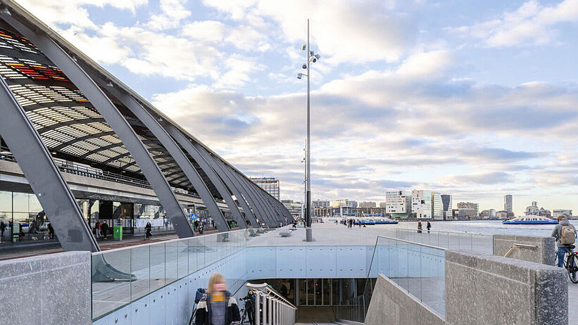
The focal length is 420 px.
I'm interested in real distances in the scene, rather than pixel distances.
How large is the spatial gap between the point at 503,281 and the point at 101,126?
4029 centimetres

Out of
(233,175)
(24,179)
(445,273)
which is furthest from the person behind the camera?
(233,175)

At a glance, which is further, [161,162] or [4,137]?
[161,162]

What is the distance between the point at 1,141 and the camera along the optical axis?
1623 inches

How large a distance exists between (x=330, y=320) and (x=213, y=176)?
48.5 feet

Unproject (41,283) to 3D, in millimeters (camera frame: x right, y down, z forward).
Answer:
(-2842, 1403, 4887)

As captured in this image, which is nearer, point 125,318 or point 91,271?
point 91,271

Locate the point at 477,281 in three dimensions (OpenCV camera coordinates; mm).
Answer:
(2075, 1306, 4556)

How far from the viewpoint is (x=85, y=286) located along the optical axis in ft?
18.9

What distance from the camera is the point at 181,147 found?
30.8 meters

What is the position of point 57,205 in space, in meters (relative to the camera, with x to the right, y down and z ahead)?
(-5.94, 1.12, 10.98)

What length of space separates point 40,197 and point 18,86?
2081 cm

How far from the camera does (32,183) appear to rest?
35.9 feet

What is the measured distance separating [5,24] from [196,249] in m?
11.7

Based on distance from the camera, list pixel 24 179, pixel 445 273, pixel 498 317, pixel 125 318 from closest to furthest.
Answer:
pixel 498 317
pixel 445 273
pixel 125 318
pixel 24 179

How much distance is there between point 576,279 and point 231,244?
12.7m

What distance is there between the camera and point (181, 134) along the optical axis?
31.0m

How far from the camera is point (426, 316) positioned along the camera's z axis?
282 inches

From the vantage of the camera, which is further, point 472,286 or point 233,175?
point 233,175

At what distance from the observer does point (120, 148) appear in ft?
169

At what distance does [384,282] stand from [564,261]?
15.7 feet

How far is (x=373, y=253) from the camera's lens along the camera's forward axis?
18.2 meters

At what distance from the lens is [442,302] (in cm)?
602
